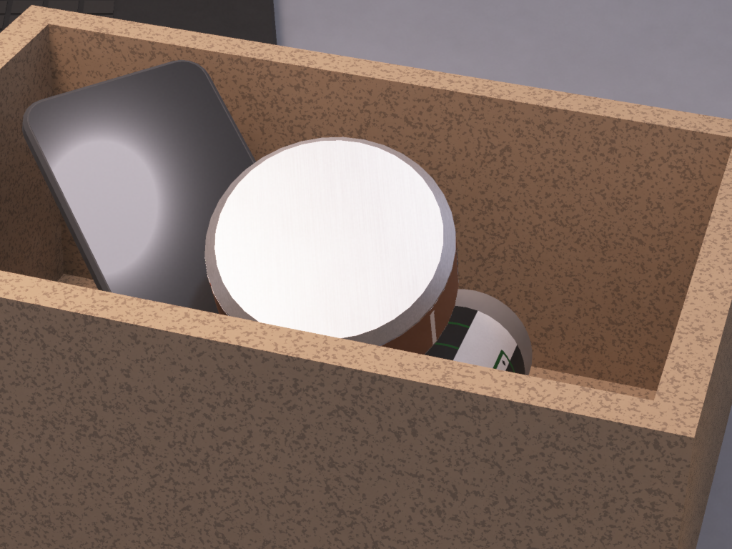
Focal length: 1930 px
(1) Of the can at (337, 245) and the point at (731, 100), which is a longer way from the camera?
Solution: point at (731, 100)
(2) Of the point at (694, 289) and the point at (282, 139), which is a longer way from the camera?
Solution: point at (282, 139)
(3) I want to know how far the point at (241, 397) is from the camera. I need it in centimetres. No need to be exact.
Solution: 59
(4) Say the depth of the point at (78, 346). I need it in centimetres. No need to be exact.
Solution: 60
